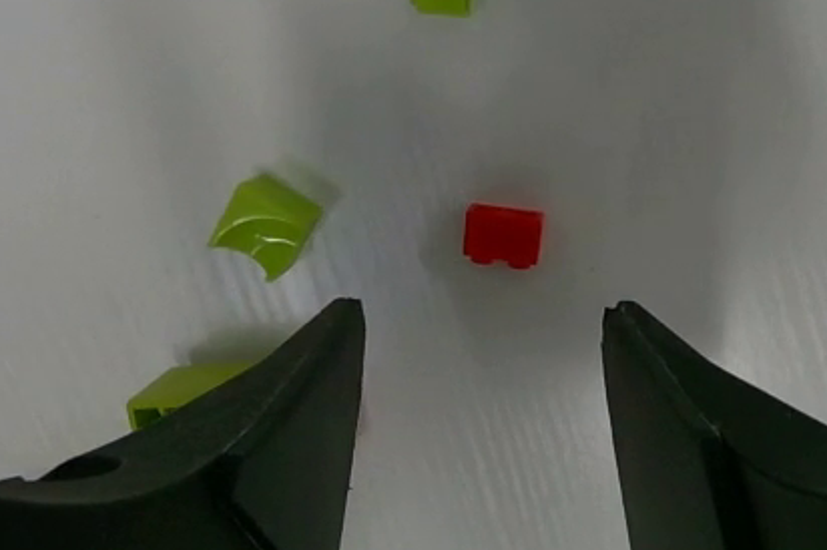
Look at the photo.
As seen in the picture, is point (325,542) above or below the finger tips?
Below.
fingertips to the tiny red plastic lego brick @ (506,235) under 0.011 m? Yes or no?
No.
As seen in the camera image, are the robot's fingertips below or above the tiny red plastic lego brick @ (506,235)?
Below.
